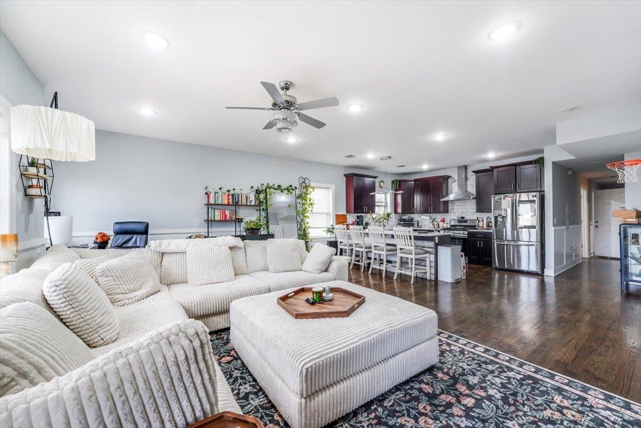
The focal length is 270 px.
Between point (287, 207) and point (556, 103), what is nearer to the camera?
point (556, 103)

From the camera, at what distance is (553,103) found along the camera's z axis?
3.38 metres

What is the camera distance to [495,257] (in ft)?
19.8

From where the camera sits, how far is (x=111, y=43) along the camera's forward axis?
222 cm

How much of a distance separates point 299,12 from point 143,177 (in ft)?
13.9

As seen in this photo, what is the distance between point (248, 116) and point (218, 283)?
2302mm

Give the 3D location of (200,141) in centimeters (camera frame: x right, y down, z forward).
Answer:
(-226, -137, 509)

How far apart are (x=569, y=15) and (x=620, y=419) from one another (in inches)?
104

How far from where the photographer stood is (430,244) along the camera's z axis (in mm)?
5145

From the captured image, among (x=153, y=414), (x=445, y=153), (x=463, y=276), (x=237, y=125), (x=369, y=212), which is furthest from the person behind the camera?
(x=369, y=212)

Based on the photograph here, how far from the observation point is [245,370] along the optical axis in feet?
6.90

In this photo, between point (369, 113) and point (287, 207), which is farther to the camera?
point (287, 207)

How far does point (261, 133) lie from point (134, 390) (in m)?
4.37

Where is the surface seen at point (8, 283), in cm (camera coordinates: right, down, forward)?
(-155, 35, 135)

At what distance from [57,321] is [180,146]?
4.61m

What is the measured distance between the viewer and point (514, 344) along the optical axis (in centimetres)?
249

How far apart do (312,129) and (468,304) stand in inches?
134

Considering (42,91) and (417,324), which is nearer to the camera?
(417,324)

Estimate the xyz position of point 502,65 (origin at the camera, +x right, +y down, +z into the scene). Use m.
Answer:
(1.71, -1.39, 2.54)

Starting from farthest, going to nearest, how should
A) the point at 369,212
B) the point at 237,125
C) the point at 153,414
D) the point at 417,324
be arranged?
the point at 369,212
the point at 237,125
the point at 417,324
the point at 153,414

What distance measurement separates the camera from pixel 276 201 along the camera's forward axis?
6156 mm

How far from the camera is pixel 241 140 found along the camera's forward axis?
5.01 metres

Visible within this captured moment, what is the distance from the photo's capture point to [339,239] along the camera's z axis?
6637 mm
